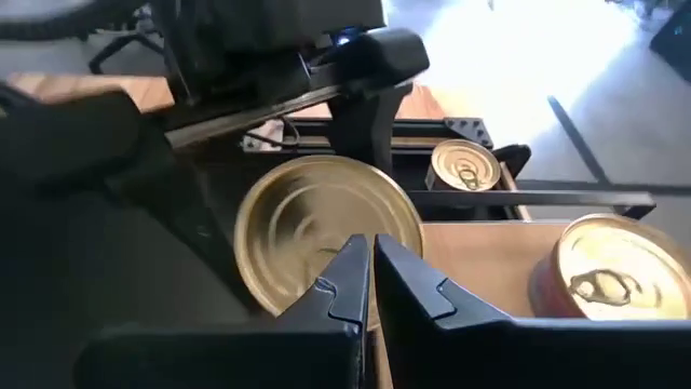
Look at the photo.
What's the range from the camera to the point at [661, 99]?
2.37 m

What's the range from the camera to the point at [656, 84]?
2.48 m

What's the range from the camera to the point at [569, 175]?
1.84 m

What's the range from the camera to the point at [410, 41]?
0.19 m

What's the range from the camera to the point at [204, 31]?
0.14 m

